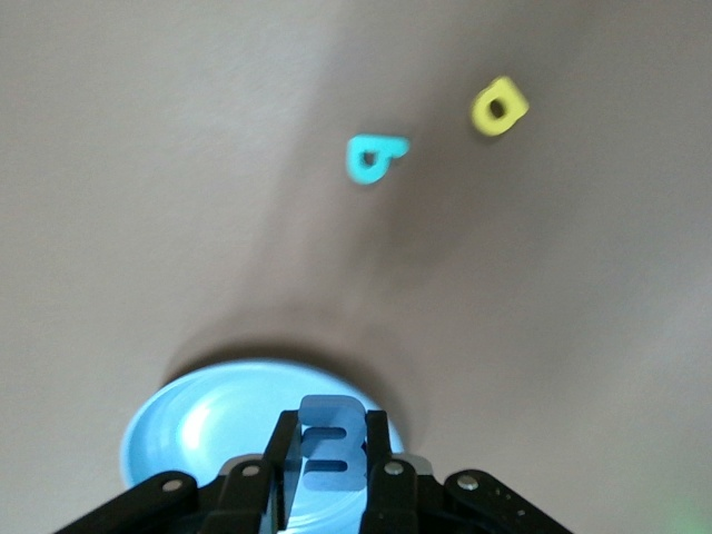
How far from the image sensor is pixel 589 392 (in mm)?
312

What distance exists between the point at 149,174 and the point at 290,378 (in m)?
0.154

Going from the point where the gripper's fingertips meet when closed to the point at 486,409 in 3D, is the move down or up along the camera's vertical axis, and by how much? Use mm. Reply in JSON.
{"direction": "down", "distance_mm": 40}

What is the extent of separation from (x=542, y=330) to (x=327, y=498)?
21.0 centimetres

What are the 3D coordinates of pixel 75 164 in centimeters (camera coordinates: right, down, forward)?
(-16.0, -6.1, 24.0)

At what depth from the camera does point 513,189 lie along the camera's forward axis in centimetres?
25.2

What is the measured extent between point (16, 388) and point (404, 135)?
0.314 m

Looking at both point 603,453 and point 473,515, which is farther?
point 603,453

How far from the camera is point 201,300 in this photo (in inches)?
10.84

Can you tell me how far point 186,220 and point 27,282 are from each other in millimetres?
112

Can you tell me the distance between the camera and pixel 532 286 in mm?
278

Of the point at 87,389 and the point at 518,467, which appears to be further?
the point at 518,467

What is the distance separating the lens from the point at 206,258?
26.4 centimetres

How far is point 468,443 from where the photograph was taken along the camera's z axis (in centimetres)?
32.9

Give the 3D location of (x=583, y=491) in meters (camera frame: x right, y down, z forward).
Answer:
(0.185, 0.181, 0.353)

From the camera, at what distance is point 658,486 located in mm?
352

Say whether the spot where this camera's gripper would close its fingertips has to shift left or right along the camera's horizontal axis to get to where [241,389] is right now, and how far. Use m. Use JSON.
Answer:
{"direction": "left", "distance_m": 0.071}

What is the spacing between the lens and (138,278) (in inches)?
10.57

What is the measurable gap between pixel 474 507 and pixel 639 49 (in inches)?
9.60

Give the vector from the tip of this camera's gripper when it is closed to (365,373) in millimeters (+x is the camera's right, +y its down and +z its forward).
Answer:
(14, 8, 136)

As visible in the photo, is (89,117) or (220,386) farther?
(220,386)

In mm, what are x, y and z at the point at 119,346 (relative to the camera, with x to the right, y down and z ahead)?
(-161, 50, 288)

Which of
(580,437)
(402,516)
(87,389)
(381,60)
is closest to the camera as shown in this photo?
(402,516)

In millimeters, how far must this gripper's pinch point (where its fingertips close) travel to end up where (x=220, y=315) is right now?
144

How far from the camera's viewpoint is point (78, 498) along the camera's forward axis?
343mm

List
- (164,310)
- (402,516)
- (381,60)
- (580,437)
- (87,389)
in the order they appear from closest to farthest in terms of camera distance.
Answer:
1. (402,516)
2. (381,60)
3. (164,310)
4. (87,389)
5. (580,437)

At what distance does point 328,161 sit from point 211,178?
0.067 metres
